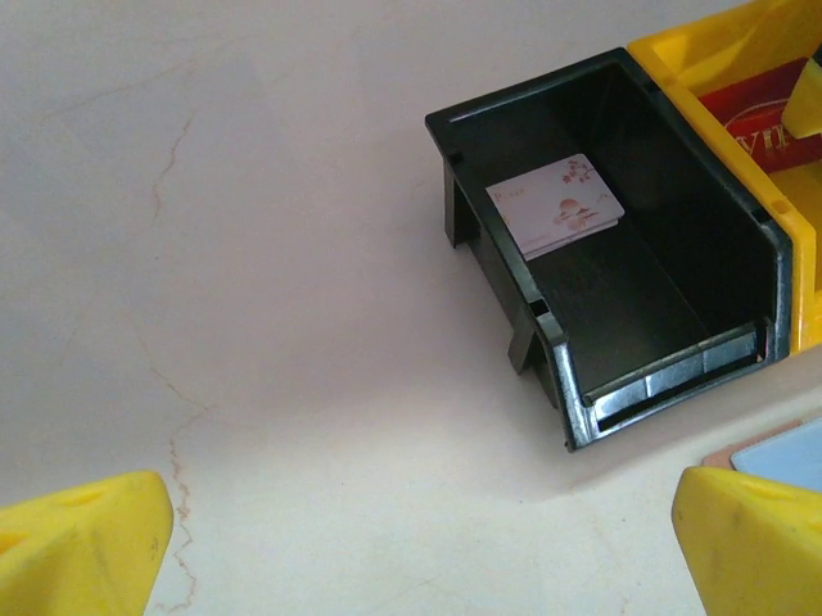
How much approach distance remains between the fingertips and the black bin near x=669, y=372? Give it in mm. About 130 mm along the axis.
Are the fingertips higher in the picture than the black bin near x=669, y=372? No.
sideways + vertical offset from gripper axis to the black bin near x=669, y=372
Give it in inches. The gripper should go 4.7 in to the right and 2.3 in down.
